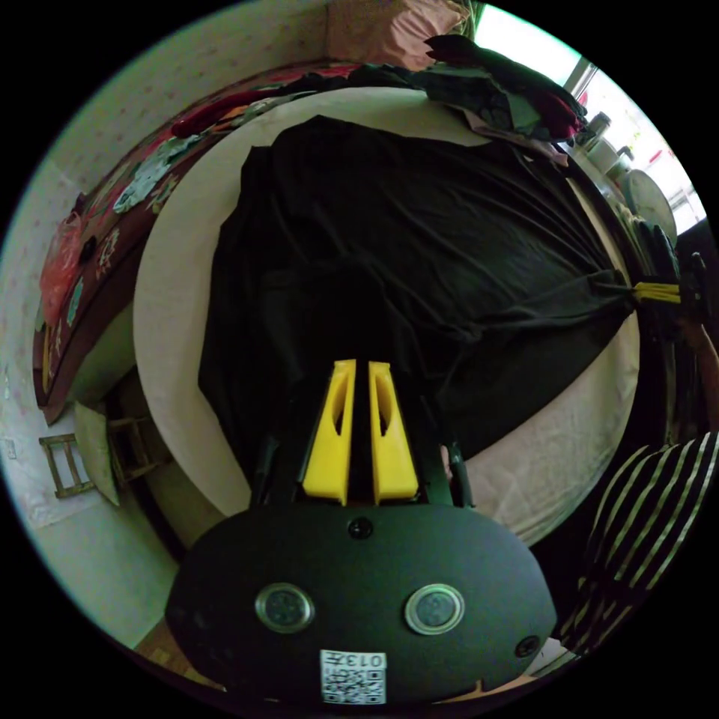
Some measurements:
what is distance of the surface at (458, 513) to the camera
1.8 in

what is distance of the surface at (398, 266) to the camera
7.6 in

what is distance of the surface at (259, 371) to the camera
6.8 in

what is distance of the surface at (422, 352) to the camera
7.2 in

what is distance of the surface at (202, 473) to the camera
6.8 in

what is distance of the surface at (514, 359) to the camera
7.5 in

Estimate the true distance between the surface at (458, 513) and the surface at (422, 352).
5.8 in

